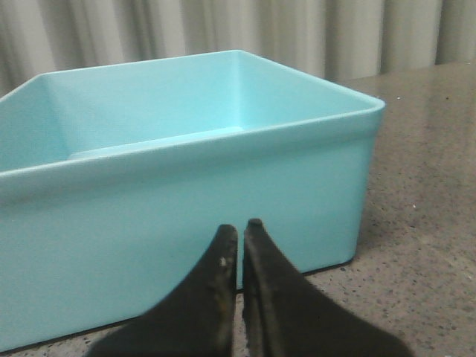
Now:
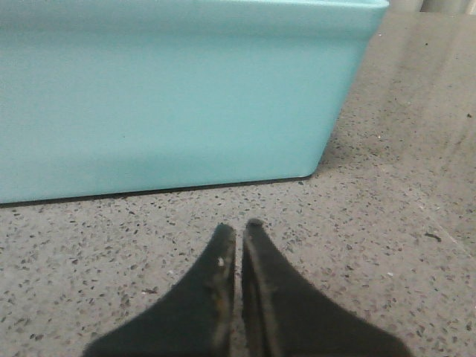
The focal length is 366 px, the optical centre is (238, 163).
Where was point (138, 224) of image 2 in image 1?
hidden
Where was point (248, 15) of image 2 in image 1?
[260, 142]
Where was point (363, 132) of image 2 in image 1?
[397, 204]
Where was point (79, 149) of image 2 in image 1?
[137, 274]
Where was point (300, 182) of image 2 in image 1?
[342, 268]
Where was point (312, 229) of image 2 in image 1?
hidden
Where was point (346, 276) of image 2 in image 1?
out of view
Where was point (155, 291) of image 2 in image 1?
out of view
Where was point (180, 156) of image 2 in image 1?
hidden
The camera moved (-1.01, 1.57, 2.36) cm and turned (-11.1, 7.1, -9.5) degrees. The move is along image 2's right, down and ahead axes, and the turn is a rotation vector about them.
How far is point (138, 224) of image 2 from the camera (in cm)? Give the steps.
In image 1: hidden, so can't triangulate
Depth ≈ 18.0 cm
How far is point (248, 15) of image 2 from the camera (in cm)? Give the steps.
In image 1: (260, 142)
Lens distortion: small
Corrected for the turn = (260, 142) rotated by (11.1, -7.1, 9.5) degrees = (224, 70)
Shift in y = 70 - 15 = 55 px
Pixels from centre = 70 - 163 = -93 px
Depth = (focal length × move down - pixels from centre × move ahead) / shift = (366 × 1.57 - (-93) × 2.36) / 55 = (574.62 - (-219.48)) / 55 = 794.1 / 55 = 14.4 cm
